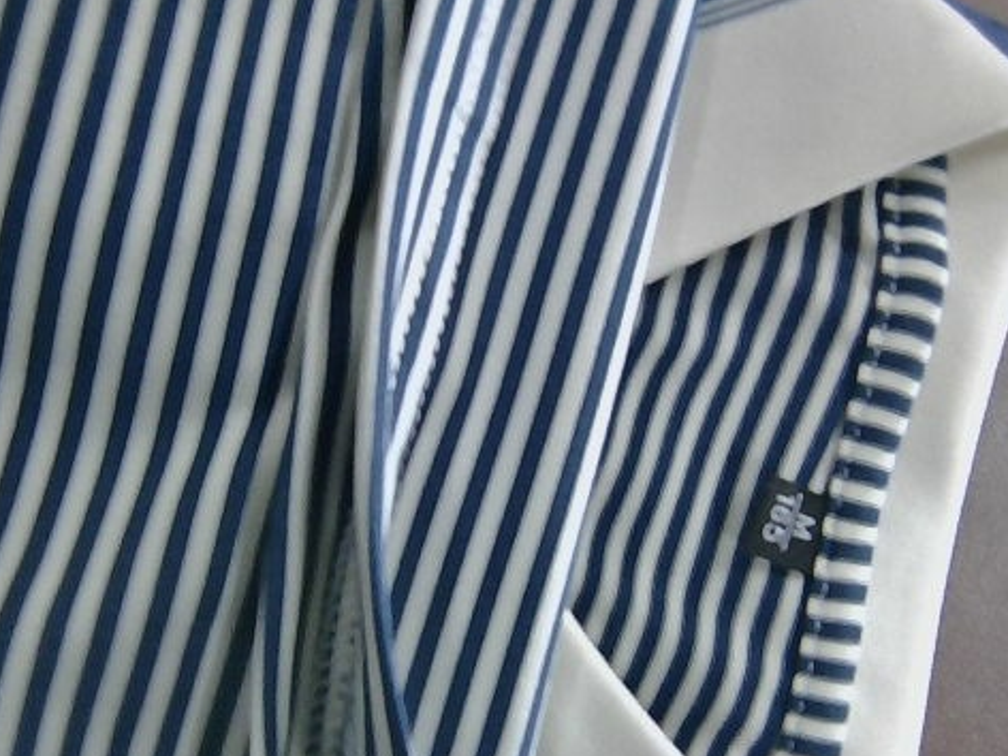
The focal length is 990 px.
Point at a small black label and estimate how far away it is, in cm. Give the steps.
Pixel: (782, 530)
Endpoints: (772, 563), (803, 488)
Size in the image = sqrt((803 - 772)^2 + (563 - 488)^2) = 81 px
True size: about 1.4 cm
Distance = focal length * true size / size in the image = 990 * 1.4 / 81 = 17.1 cm
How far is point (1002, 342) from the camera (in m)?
0.191
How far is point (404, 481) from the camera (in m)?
0.146
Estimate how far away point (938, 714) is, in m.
0.185
